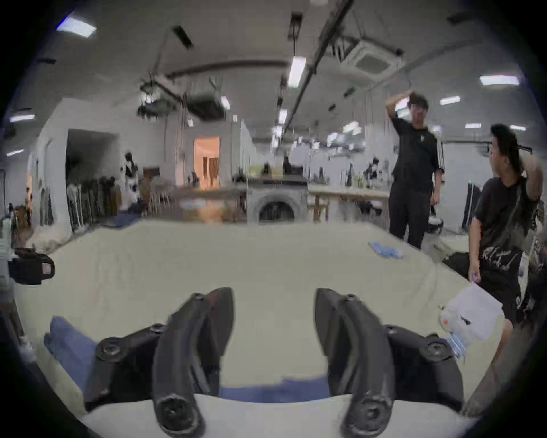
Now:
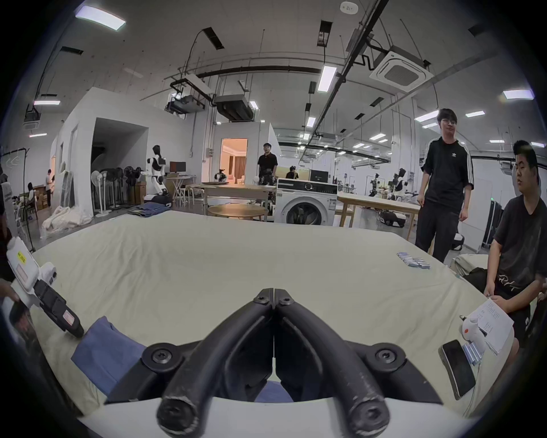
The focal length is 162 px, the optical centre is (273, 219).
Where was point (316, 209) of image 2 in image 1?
[288, 205]
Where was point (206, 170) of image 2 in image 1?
[180, 173]
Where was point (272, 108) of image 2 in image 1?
[243, 105]
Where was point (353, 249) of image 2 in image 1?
[322, 243]
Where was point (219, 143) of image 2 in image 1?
[191, 144]
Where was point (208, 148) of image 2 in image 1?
[181, 151]
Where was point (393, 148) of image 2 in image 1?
[367, 137]
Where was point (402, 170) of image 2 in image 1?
[375, 159]
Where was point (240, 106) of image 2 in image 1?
[210, 105]
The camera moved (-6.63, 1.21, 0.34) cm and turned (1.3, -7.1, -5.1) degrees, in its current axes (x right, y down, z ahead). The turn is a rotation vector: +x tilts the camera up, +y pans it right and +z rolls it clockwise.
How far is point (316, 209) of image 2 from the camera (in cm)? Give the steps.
Match in image 1: (288, 205)
Lens distortion: small
Corrected for the turn = (288, 205) rotated by (-1.3, 7.1, 5.1) degrees = (310, 211)
Shift in x = 310 - 316 = -6 px, too small to triangulate
Estimated depth ~ 152.8 cm
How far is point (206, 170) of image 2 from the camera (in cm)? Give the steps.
Match in image 1: (180, 173)
Lens distortion: too large to triangulate
Estimated depth ~ 596.7 cm
